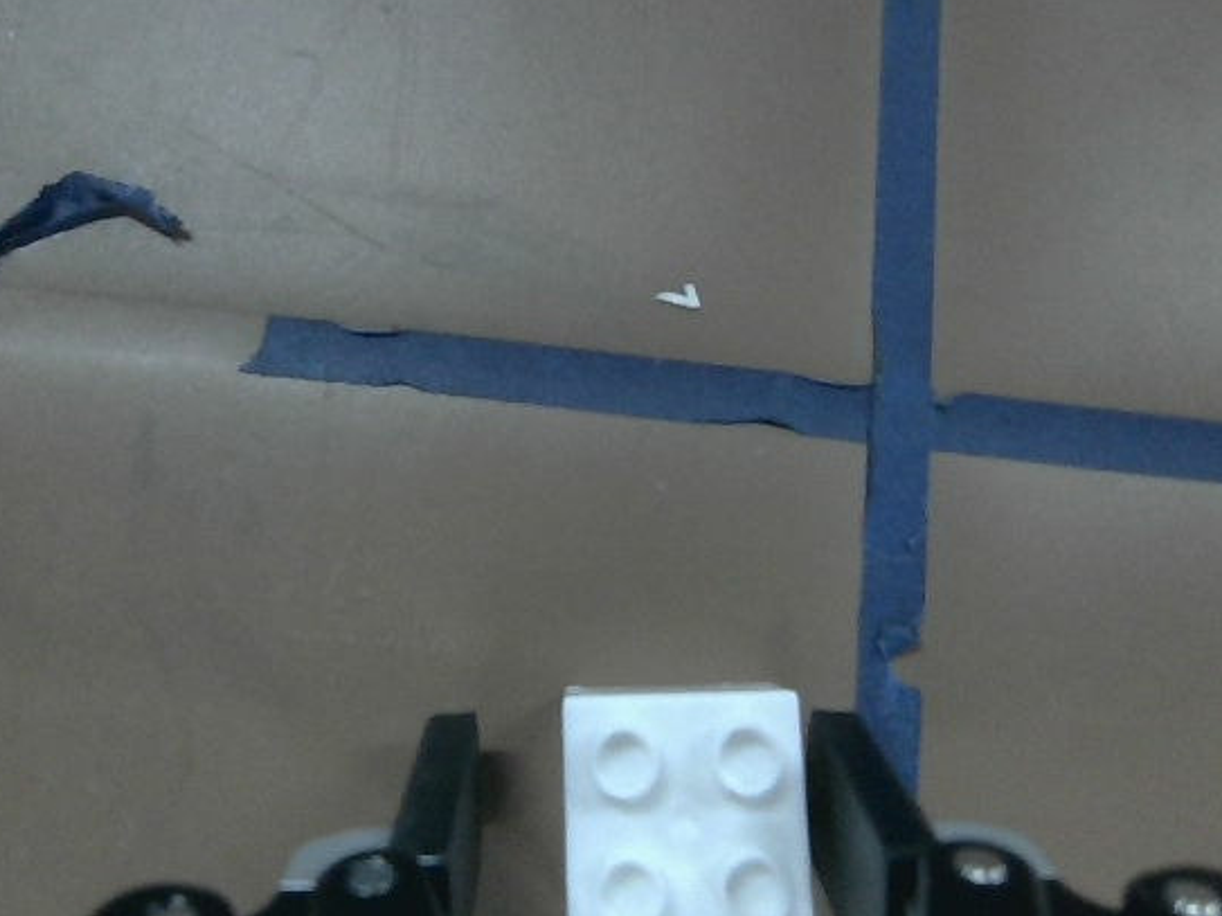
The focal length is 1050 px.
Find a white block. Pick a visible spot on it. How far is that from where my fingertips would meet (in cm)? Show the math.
Where the fingertips would meet: pixel (641, 773), depth: about 16.0 cm
White block: pixel (687, 845), depth: about 14.0 cm
Ahead = object depth - fingertip depth = 14.0 - 16.0 = -2.0 cm
Right of the fingertips: about 0.5 cm
Down from the fingertips: about 0.2 cm
Distance = sqrt(ahead^2 + right^2 + down^2) = sqrt((-2.0)^2 + 0.5^2 + 0.2^2) = 2.1 cm
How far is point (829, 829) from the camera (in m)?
0.142
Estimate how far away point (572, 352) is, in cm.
17.1
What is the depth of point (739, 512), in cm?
16.5
